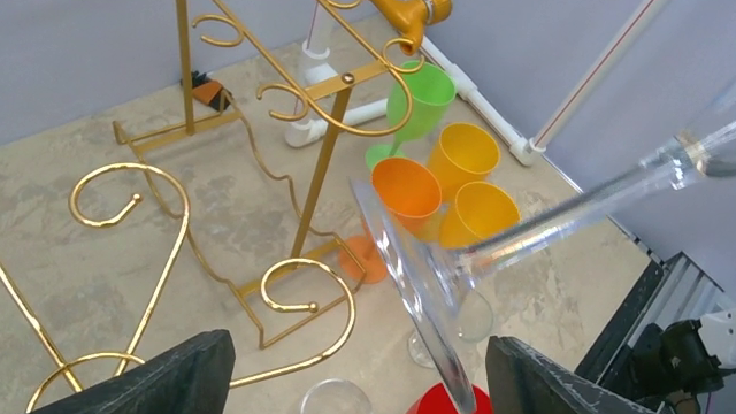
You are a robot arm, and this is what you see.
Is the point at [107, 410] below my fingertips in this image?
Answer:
yes
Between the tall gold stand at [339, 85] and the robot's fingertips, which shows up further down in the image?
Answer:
the robot's fingertips
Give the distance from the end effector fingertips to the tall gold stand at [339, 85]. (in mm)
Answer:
250
